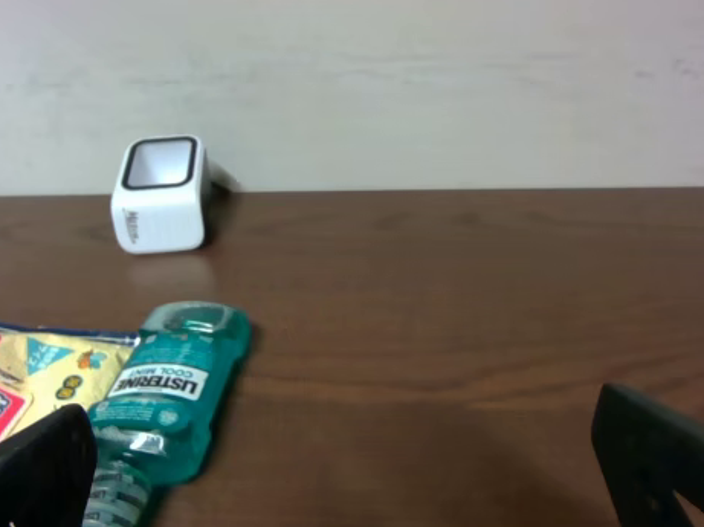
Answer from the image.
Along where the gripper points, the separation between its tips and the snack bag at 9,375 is 17.3 cm.
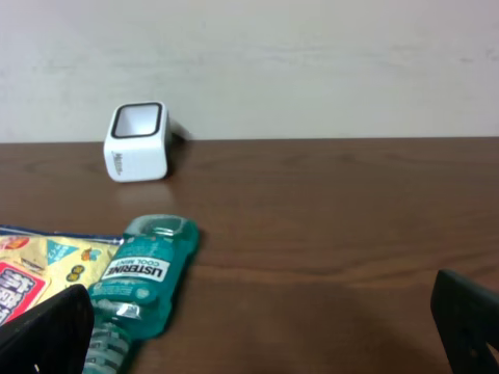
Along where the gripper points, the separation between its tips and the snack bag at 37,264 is 17.4 cm.
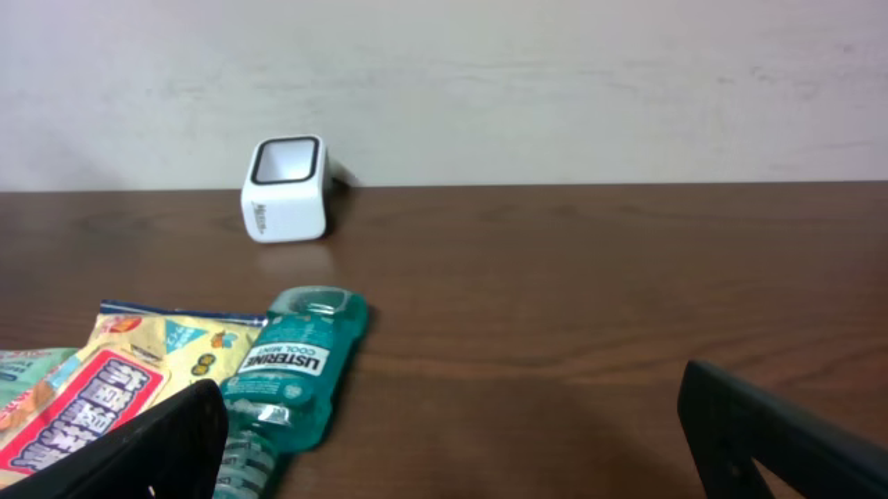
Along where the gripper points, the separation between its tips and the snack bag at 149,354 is 17.2 cm.
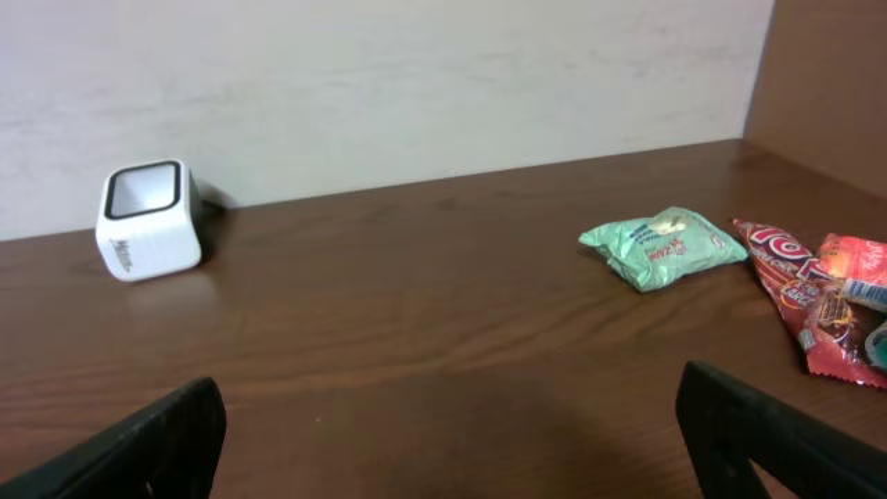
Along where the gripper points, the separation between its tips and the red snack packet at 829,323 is 18.8 cm.
